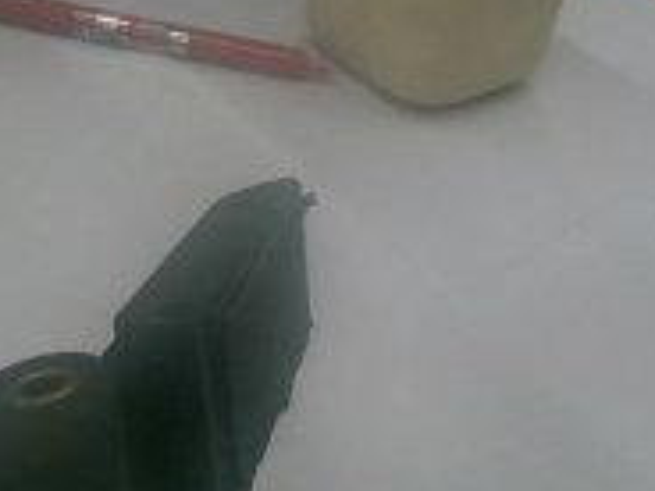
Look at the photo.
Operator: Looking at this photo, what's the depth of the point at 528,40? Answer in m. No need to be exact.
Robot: 0.29 m or so.
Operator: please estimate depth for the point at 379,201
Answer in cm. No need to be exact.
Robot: Its depth is about 25 cm.
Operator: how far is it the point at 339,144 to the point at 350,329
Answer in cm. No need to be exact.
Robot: My estimate is 8 cm.
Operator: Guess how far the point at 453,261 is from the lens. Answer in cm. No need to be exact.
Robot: Somewhere near 23 cm.
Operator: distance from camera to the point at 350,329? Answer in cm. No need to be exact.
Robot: Estimated at 20 cm.
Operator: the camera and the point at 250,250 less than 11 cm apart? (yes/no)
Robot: yes
